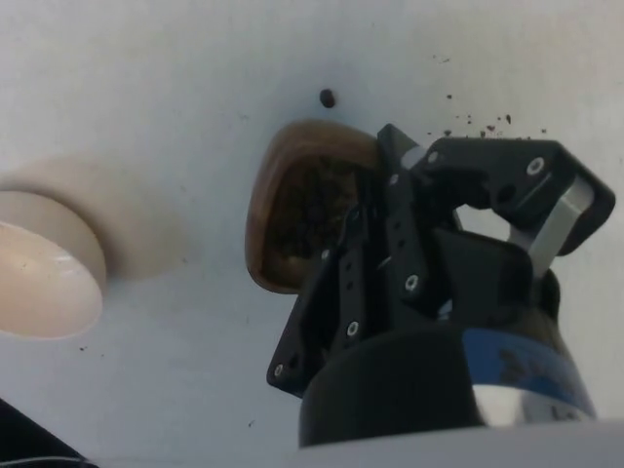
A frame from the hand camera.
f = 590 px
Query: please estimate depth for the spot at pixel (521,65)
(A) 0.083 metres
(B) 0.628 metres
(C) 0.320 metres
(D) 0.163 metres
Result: C
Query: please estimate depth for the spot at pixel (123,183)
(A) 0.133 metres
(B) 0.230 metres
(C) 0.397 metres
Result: C
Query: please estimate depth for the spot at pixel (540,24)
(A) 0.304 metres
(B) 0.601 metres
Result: A
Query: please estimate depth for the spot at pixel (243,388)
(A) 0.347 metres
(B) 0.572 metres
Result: B
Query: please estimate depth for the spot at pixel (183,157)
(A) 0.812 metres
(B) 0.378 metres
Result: B
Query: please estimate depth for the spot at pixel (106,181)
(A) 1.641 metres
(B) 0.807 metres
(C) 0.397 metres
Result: C
